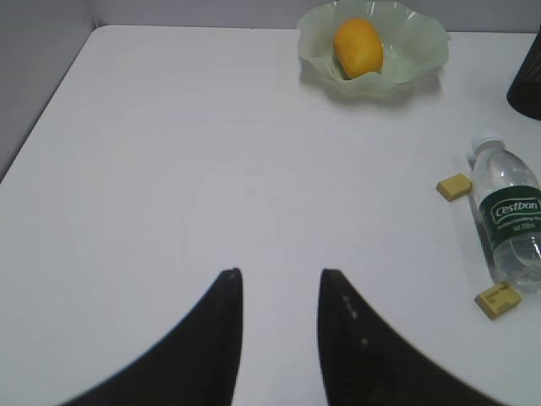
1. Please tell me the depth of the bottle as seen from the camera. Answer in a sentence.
The bottle sits about 393 mm away.
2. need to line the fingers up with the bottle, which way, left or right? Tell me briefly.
The bottle? right.
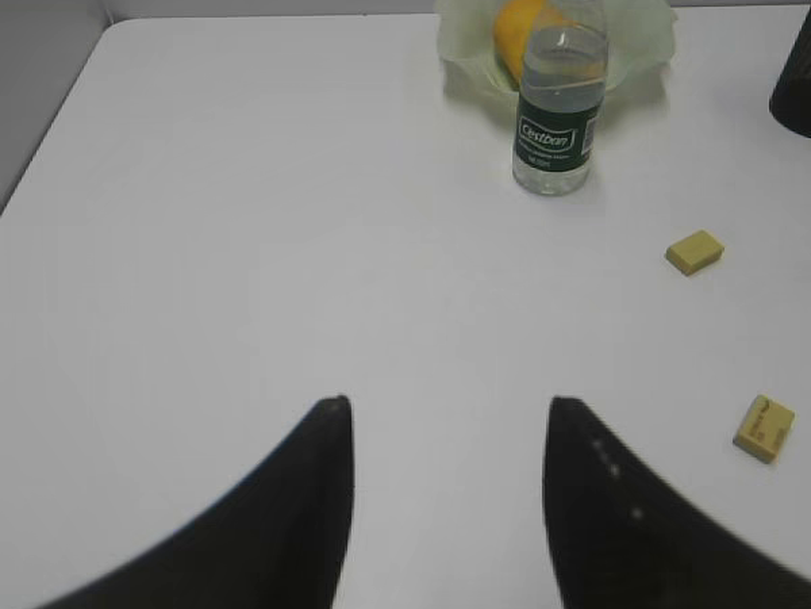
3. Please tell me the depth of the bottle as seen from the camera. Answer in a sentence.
The bottle sits about 437 mm away.
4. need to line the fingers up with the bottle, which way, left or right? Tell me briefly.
The bottle? right.
